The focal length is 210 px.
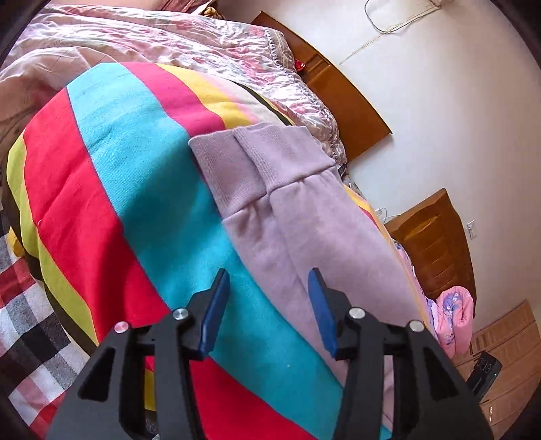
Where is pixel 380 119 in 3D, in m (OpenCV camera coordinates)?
(0.811, -0.745, 1.240)

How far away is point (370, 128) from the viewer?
1.306m

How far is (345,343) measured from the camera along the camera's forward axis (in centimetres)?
6.3

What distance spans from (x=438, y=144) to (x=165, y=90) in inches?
70.19

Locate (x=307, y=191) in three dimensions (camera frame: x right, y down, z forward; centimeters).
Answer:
(3.2, -2.6, 17.2)

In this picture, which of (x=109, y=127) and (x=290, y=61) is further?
(x=290, y=61)

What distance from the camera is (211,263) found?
12.4 cm

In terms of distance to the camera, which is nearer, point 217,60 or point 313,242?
point 313,242

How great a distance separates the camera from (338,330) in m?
0.071

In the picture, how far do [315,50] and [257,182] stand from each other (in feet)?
5.503

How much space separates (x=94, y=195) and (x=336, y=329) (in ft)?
0.462

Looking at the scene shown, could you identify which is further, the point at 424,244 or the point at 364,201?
the point at 424,244

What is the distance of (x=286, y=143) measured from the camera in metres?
0.194

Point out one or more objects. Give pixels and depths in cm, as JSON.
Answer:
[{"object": "striped blanket", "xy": [128, 189], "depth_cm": 9.9}]

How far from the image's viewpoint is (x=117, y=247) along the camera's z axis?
9.1 cm

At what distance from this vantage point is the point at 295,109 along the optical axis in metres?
1.036

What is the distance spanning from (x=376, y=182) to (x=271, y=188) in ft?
5.334

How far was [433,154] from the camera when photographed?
119.2 centimetres
